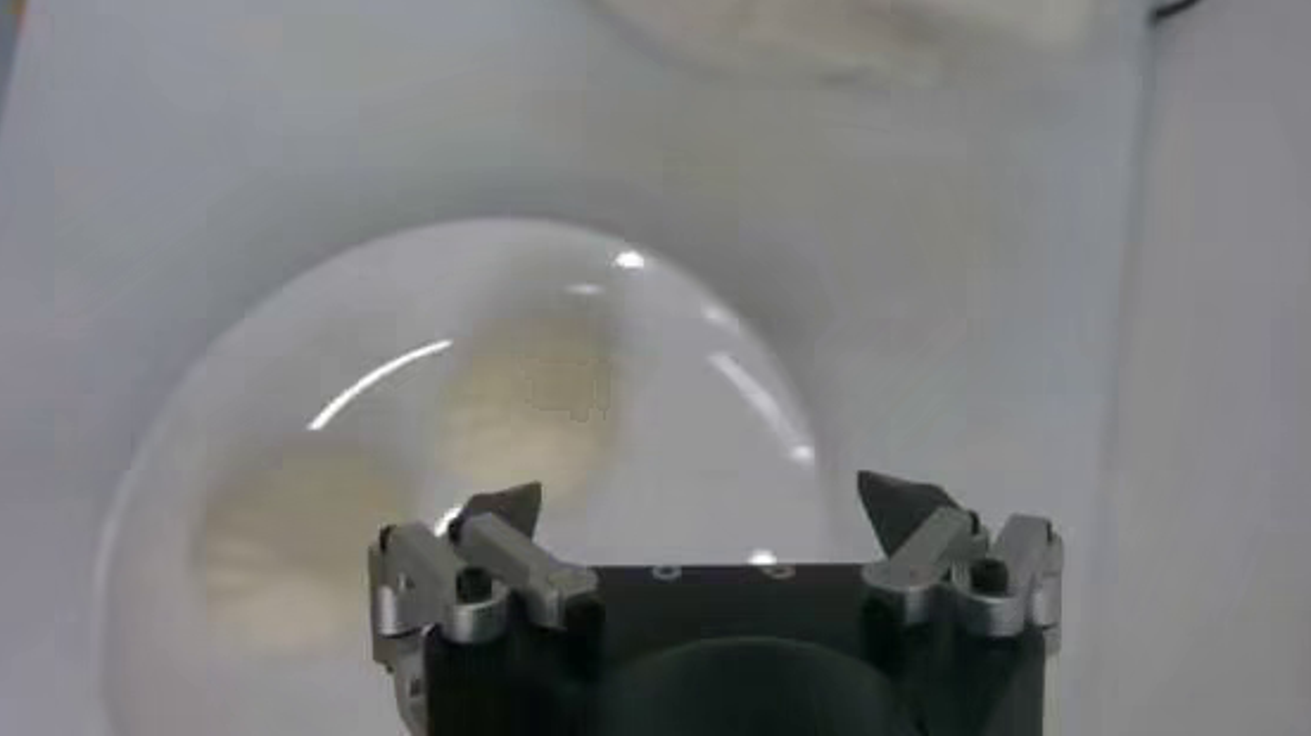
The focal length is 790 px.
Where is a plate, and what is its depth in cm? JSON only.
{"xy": [317, 409], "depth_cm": 32.8}
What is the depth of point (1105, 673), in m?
0.48
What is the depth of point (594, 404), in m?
0.37
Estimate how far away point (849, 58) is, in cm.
43.1
